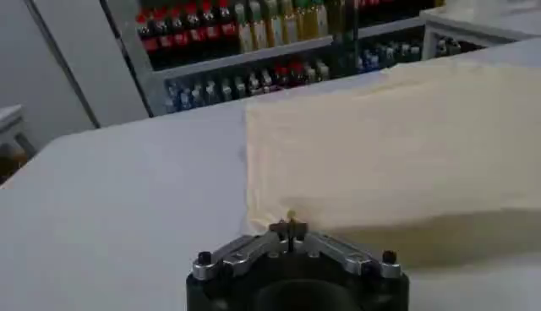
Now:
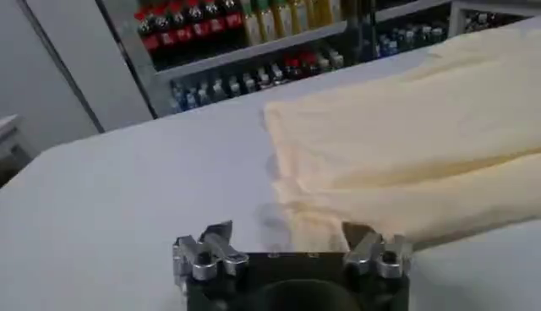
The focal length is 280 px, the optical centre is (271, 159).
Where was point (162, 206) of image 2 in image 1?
[156, 188]
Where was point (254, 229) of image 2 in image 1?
[225, 205]
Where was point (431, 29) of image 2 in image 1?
[409, 47]
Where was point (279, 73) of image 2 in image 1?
[268, 80]
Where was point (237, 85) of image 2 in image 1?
[228, 88]
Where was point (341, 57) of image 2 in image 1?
[326, 68]
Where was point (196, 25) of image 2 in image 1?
[193, 31]
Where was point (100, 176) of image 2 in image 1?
[104, 163]
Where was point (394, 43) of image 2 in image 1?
[376, 58]
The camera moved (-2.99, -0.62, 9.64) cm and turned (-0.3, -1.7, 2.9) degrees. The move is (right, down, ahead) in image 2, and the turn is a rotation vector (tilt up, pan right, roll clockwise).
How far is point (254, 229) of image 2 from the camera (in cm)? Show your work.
In image 1: (225, 205)
Lens distortion: small
Without the rotation = (225, 205) rotated by (0.3, 1.7, -2.9) degrees = (236, 205)
Shift in y = 205 − 229 = -24 px
Pixels from centre = 205 − 159 = 46 px
Depth = (focal length × move down − pixels from centre × move ahead) ÷ shift = (280 × (-0.62) − 46 × 9.64) ÷ (-24) = (-173.6 − 443.44) ÷ (-24) = -617.04 ÷ (-24) = 25.7 cm
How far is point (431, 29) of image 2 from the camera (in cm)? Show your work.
In image 1: (409, 47)
Lens distortion: small
Without the rotation = (409, 47) rotated by (0.3, 1.7, -2.9) degrees = (414, 36)
Shift in x = 414 − 431 = -17 px
Pixels from centre = 414 − 271 = 143 px
Depth = (focal length × move right − pixels from centre × move ahead) ÷ shift = (280 × (-2.99) − 143 × 9.64) ÷ (-17) = (-837.2 − 1378.52) ÷ (-17) = -2215.72 ÷ (-17) = 130.3 cm
